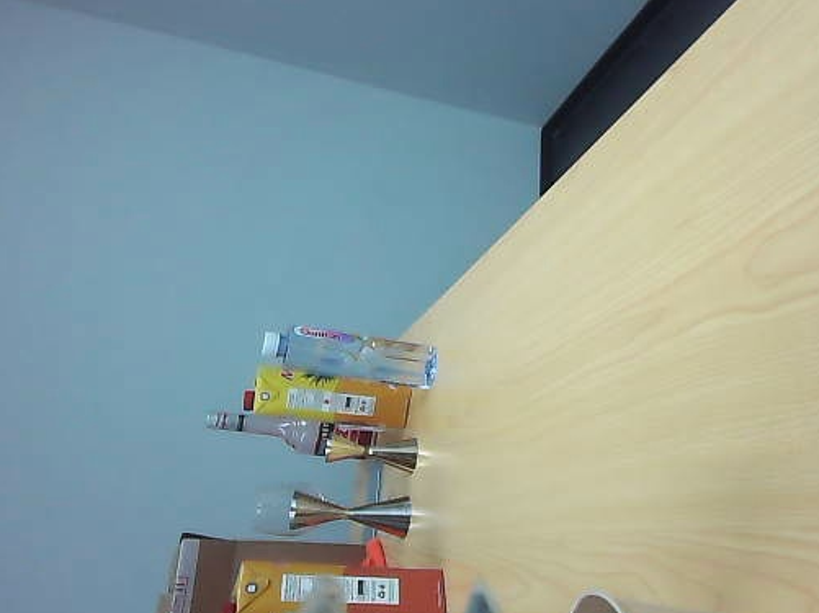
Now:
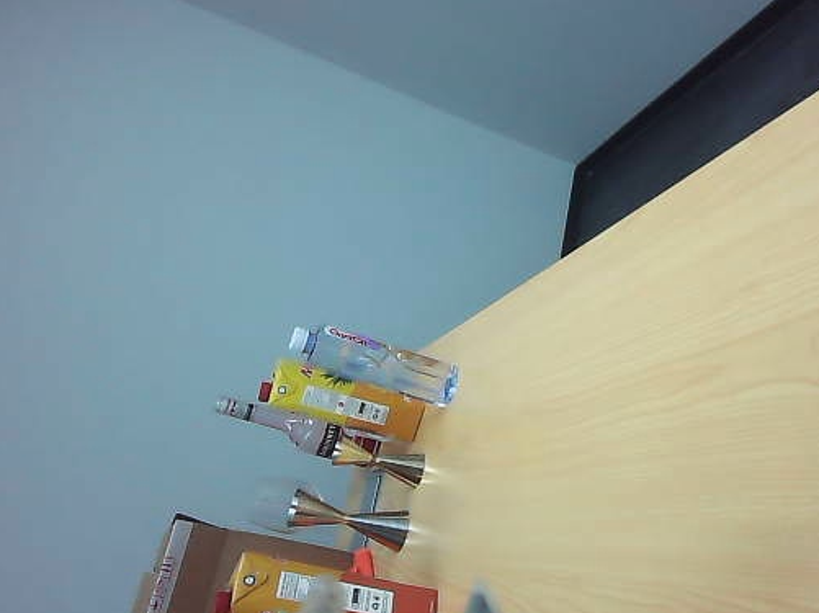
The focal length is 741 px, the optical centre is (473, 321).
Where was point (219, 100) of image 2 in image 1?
[172, 116]
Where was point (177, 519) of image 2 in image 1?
[184, 538]
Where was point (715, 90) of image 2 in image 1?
[666, 30]
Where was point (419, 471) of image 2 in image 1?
[412, 456]
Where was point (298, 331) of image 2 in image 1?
[269, 335]
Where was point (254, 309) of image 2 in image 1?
[240, 320]
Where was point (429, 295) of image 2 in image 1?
[412, 279]
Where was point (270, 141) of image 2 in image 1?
[230, 149]
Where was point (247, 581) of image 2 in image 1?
[249, 589]
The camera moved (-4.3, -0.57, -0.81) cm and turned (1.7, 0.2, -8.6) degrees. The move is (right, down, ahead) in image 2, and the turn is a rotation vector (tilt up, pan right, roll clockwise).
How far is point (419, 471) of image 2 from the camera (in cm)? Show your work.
Match in image 1: (412, 456)
Lens distortion: small
With the camera's turn undone = (412, 456) rotated by (-1.7, -0.2, 8.6) degrees = (388, 468)
Shift in x = 388 - 419 = -31 px
Pixels from centre = 388 - 473 = -85 px
Depth = (focal length * move right - pixels from centre * move ahead) / shift = (741 * (-4.3) - (-85) * (-0.81)) / (-31) = (-3186.3 - 68.85) / (-31) = -3255.15 / (-31) = 105.0 cm
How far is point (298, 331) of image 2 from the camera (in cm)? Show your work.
Match in image 1: (269, 335)
Lens distortion: small
With the camera's turn undone = (269, 335) rotated by (-1.7, -0.2, 8.6) degrees = (265, 326)
Shift in x = 265 - 298 = -33 px
Pixels from centre = 265 - 473 = -208 px
Depth = (focal length * move right - pixels from centre * move ahead) / shift = (741 * (-4.3) - (-208) * (-0.81)) / (-33) = (-3186.3 - 168.48) / (-33) = -3354.78 / (-33) = 101.7 cm
